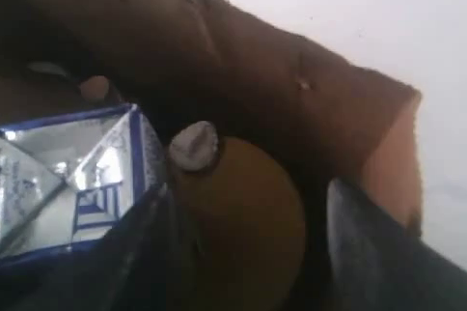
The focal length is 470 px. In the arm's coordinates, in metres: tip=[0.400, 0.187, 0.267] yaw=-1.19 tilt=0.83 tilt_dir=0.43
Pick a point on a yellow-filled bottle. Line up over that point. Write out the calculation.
Yellow-filled bottle: pixel (243, 240)
Where the gripper would land: (250, 272)
Gap right in the picture ~ -0.003 m
Gap up in the picture ~ 0.013 m
Picture right, in the arm's axes = (cos(yaw), sin(yaw)) = (cos(-1.19), sin(-1.19)) = (0.372, -0.928)
Picture up, in the arm's axes = (-sin(yaw), cos(yaw)) = (0.928, 0.372)
Move = gap right * picture right + gap up * picture up = -0.003 * (0.372, -0.928) + 0.013 * (0.928, 0.372) = (0.011, 0.008) m
Target = tip + move = (0.400, 0.187) + (0.011, 0.008) = (0.411, 0.195) m
Distance to move = sqrt(0.011**2 + 0.008**2) = 0.014 m
Lined up before the move (within 0.02 m)? 0.014 < 0.02, so yes
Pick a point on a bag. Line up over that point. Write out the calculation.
Bag: pixel (128, 16)
Where the gripper would land: (250, 272)
Gap right in the picture ~ -0.047 m
Gap up in the picture ~ 0.085 m
Picture right, in the arm's axes = (cos(yaw), sin(yaw)) = (cos(-1.19), sin(-1.19)) = (0.372, -0.928)
Picture up, in the arm's axes = (-sin(yaw), cos(yaw)) = (0.928, 0.372)
Move = gap right * picture right + gap up * picture up = -0.047 * (0.372, -0.928) + 0.085 * (0.928, 0.372) = (0.061, 0.075) m
Target = tip + move = (0.400, 0.187) + (0.061, 0.075) = (0.461, 0.262) m
Distance to move = sqrt(0.061**2 + 0.075**2) = 0.097 m
Lined up before the move (within 0.02 m)? 0.097 >= 0.02, so no
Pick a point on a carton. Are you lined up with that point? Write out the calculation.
Carton: pixel (61, 182)
Where the gripper would land: (250, 272)
Gap right in the picture ~ -0.050 m
Gap up in the picture ~ 0.012 m
Picture right, in the arm's axes = (cos(yaw), sin(yaw)) = (cos(-1.19), sin(-1.19)) = (0.372, -0.928)
Picture up, in the arm's axes = (-sin(yaw), cos(yaw)) = (0.928, 0.372)
Move = gap right * picture right + gap up * picture up = -0.050 * (0.372, -0.928) + 0.012 * (0.928, 0.372) = (-0.007, 0.051) m
Target = tip + move = (0.400, 0.187) + (-0.007, 0.051) = (0.393, 0.238) m
Distance to move = sqrt((-0.007)**2 + 0.051**2) = 0.051 m
Lined up (within 0.02 m)? 0.051 >= 0.02, so no
